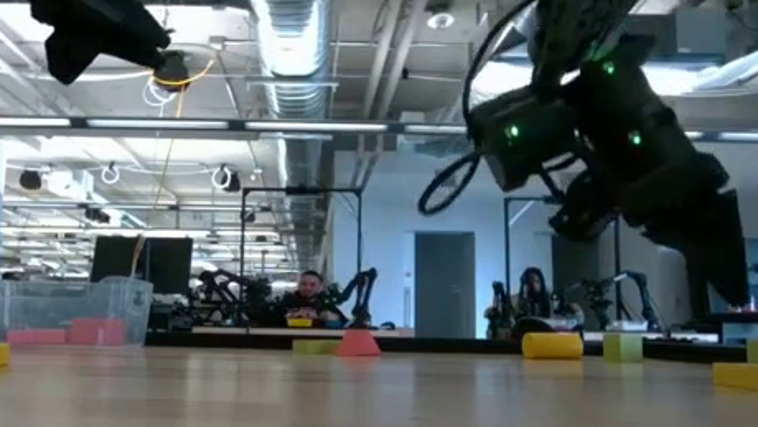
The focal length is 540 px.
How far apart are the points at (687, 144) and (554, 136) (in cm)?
9.1
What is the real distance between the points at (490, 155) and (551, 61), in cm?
8.2
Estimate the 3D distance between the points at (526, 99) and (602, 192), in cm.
9.5
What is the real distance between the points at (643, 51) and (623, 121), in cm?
7.2
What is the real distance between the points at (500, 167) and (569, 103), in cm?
7.9
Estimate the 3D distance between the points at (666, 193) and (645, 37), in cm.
16.2
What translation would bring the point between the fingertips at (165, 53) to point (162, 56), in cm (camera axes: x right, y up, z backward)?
-0.6, 0.2, -1.1
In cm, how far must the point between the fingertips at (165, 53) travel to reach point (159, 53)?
1.4
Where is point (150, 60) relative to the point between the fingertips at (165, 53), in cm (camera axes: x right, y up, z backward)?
-1.4, -0.3, -0.6
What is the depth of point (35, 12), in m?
0.430
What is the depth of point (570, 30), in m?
0.407
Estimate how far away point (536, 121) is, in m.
0.422
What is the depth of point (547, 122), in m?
0.420
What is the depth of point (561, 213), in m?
0.420
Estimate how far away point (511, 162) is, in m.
0.430
